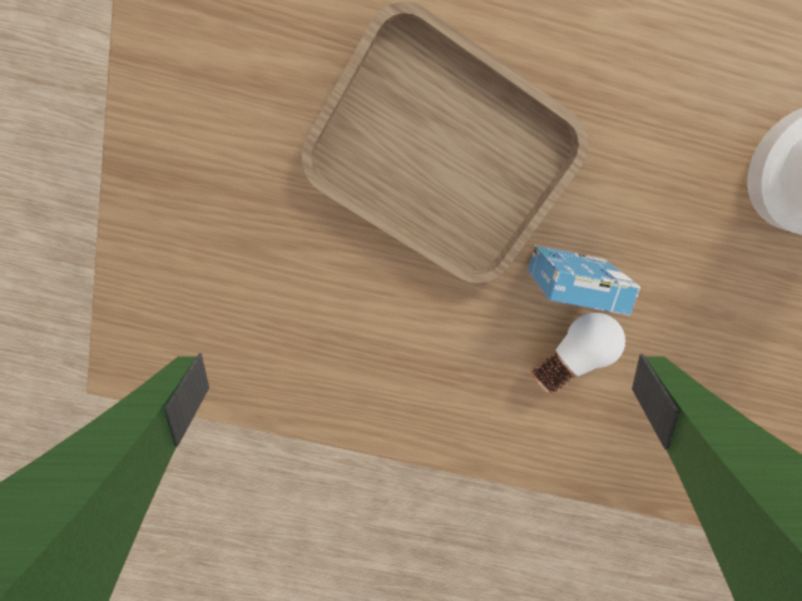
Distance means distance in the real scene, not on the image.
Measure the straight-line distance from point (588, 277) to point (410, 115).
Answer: around 0.16 m
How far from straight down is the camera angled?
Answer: around 19 degrees
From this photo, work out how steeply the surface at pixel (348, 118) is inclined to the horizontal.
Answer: around 0 degrees
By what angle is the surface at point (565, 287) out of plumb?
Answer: around 90 degrees
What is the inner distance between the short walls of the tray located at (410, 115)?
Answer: around 0.15 m
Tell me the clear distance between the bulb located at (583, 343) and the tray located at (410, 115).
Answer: around 0.07 m
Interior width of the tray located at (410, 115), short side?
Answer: around 0.12 m
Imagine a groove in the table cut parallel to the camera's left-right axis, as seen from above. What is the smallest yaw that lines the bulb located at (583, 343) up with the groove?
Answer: around 44 degrees
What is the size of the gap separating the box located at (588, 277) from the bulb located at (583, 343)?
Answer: around 0.02 m
